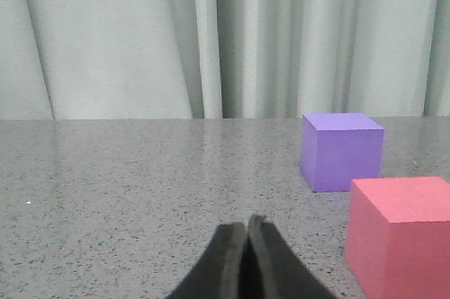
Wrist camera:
Looking at the picture, what's the actual width of the purple cube? 7.9 centimeters
which one closer to camera, the purple cube or the pinkish-red block? The pinkish-red block
